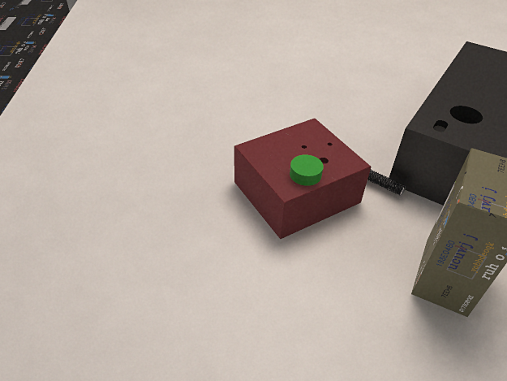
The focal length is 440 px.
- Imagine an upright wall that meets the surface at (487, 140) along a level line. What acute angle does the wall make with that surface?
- Roughly 90 deg.
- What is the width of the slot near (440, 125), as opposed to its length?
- Roughly 11mm.
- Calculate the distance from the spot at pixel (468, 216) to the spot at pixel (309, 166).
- Roughly 137mm.
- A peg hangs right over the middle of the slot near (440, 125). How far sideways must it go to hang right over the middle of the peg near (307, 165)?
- Roughly 137mm.
